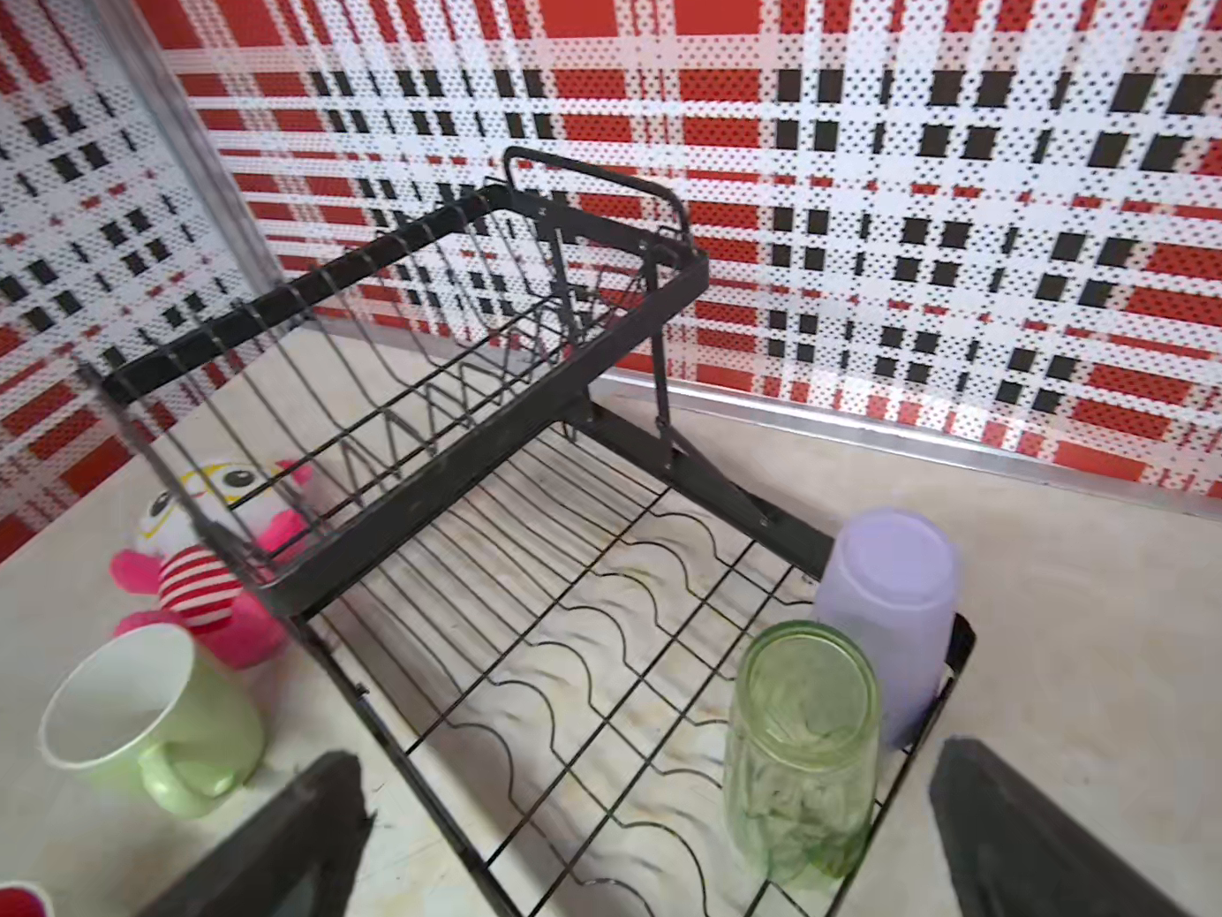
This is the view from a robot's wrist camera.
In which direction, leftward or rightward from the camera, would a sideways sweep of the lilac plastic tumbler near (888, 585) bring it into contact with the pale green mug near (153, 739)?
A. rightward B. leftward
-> B.
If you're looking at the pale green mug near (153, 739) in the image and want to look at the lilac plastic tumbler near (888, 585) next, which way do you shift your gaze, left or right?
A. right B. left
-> A.
